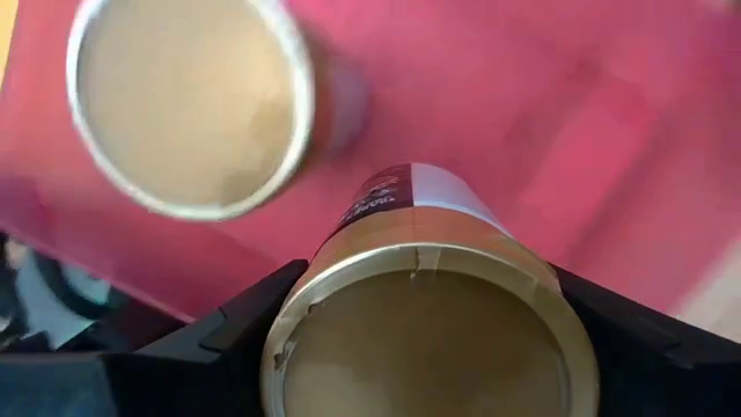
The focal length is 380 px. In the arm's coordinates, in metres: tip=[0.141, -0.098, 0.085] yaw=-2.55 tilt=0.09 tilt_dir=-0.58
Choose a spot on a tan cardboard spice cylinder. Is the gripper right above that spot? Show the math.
Tan cardboard spice cylinder: pixel (214, 96)
Going straight down, the gripper lands at: (408, 277)
Error right in the image ≈ -0.048 m
Error up in the image ≈ 0.050 m
Image right, in the arm's axes = (cos(yaw), sin(yaw)) = (cos(-2.55), sin(-2.55)) = (-0.830, -0.558)
Image up, in the arm's axes = (-sin(yaw), cos(yaw)) = (0.558, -0.830)
Move = error right × image right + error up × image up = -0.048 × (-0.830, -0.558) + 0.050 × (0.558, -0.830) = (0.068, -0.015) m
New position = tip + move = (0.141, -0.098) + (0.068, -0.015) = (0.209, -0.113) m
Length of the move = √(0.068² + (-0.015)²) = 0.070 m
Lined up (within 0.02 m)? 0.070 ≥ 0.02, so no
